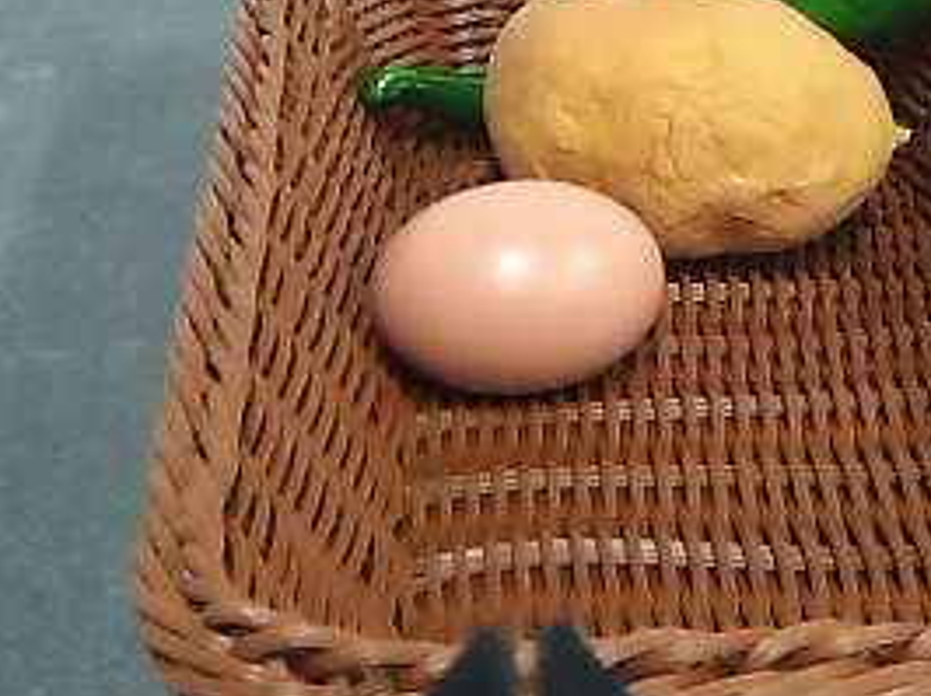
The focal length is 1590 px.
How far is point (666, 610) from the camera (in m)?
0.283
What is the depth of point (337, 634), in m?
0.206
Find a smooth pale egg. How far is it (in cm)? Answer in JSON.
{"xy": [519, 288], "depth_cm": 31.2}
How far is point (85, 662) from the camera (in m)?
0.286
